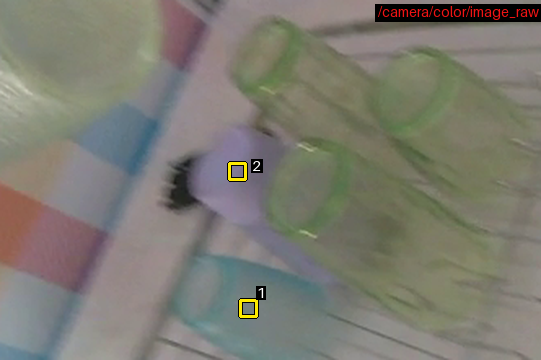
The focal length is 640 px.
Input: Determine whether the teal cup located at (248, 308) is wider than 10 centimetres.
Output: no
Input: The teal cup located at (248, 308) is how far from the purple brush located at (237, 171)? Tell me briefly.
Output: Around 9.8 centimetres.
